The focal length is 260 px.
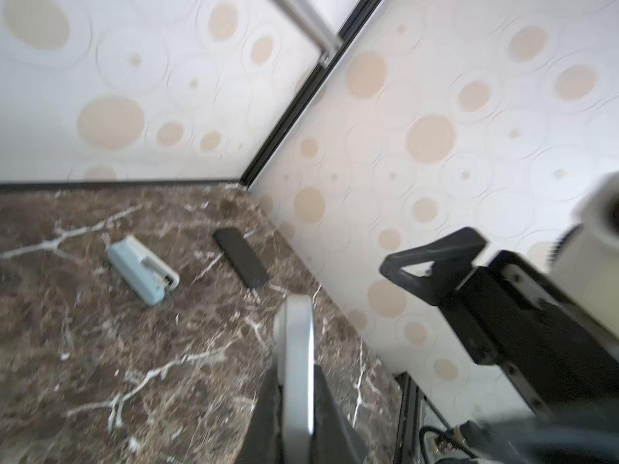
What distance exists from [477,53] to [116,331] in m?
0.814

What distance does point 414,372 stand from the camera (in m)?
0.747

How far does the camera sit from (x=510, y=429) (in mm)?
123

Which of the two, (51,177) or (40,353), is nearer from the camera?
(40,353)

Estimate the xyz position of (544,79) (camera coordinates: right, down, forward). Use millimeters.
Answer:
(459, -282, 543)

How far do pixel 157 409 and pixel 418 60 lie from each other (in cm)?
78.8

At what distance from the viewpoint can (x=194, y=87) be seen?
48.2cm

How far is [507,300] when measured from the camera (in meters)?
0.191

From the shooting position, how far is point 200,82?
0.486 metres

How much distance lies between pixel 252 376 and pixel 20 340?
0.959ft

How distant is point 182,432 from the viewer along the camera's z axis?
31.1 cm

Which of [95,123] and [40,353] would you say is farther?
[95,123]

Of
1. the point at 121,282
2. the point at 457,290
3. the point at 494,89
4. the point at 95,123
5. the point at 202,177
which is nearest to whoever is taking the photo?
the point at 457,290

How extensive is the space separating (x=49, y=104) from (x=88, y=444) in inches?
15.91

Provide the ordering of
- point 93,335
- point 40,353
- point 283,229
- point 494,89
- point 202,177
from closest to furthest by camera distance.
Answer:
point 40,353 → point 93,335 → point 494,89 → point 202,177 → point 283,229

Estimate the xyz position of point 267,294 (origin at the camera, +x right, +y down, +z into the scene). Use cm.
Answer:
(-9.4, 12.7, 56.5)

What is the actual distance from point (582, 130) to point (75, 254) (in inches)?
35.35

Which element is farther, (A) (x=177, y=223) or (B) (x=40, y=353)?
(A) (x=177, y=223)

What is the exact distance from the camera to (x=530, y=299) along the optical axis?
184 mm

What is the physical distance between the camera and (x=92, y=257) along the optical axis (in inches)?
14.22

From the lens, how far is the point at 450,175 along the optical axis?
2.090 feet

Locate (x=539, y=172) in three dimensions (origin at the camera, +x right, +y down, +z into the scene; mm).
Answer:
(475, -115, 572)

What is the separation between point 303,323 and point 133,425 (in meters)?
0.339
